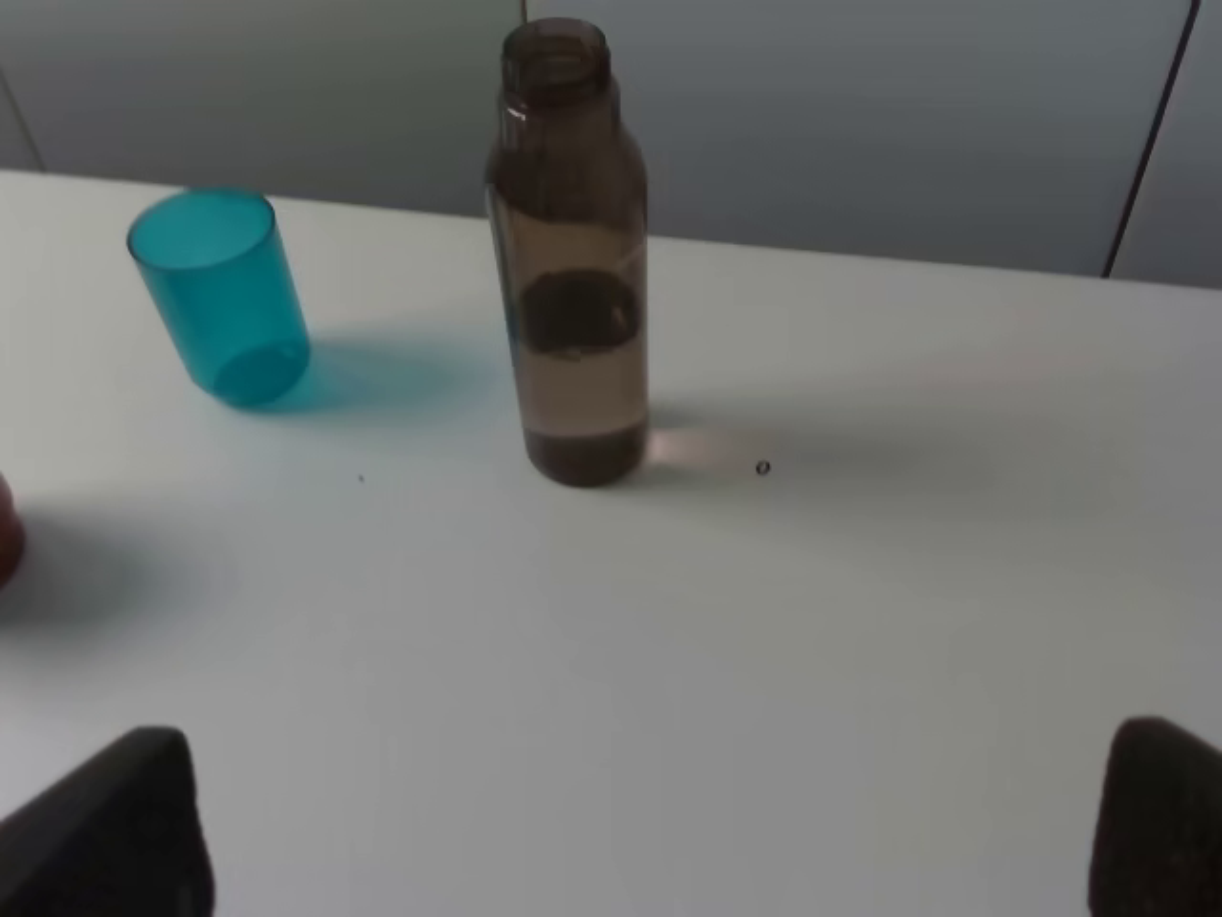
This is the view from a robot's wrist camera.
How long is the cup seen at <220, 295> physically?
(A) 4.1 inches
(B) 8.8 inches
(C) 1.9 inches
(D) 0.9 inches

A

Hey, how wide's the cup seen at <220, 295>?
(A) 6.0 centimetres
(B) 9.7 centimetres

A

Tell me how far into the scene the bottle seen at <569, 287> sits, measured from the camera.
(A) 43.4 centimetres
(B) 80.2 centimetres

A

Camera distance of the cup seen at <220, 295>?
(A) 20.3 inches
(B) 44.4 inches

A

